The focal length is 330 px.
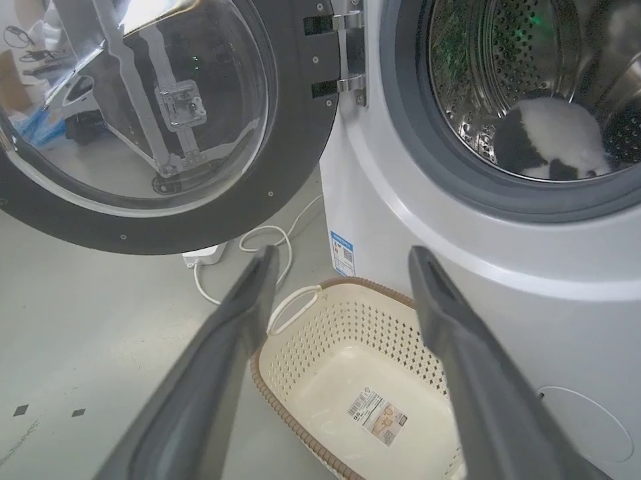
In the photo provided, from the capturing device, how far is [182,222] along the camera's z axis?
46.3 cm

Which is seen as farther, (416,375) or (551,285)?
(416,375)

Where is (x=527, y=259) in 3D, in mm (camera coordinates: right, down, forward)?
(237, 22, 361)

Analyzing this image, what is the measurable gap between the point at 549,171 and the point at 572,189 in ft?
0.642

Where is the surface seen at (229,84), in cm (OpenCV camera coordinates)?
(-10.1, -17.3, 36.3)

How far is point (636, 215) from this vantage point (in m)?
0.260

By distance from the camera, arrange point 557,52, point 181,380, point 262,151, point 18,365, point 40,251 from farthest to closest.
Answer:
1. point 40,251
2. point 18,365
3. point 557,52
4. point 262,151
5. point 181,380

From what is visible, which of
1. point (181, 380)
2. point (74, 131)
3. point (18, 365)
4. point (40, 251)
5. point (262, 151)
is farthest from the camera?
point (40, 251)

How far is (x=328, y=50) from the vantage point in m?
0.404

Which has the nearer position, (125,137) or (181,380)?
(181,380)

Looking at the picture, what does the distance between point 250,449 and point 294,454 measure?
0.071 meters

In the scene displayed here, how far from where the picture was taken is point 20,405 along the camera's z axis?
0.598 meters

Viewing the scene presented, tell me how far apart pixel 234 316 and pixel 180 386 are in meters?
0.021

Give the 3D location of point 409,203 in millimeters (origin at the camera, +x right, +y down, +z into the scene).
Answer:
(133, -55, 480)

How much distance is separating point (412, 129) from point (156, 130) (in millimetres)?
308

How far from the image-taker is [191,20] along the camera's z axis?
324 millimetres

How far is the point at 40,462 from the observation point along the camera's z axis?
512 millimetres

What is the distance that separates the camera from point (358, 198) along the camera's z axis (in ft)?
1.806

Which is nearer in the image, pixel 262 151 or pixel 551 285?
pixel 551 285

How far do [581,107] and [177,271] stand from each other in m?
0.920

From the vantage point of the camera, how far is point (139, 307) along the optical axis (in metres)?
0.780

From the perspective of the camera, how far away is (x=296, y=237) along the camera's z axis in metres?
0.929

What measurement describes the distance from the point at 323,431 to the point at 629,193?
1.604ft
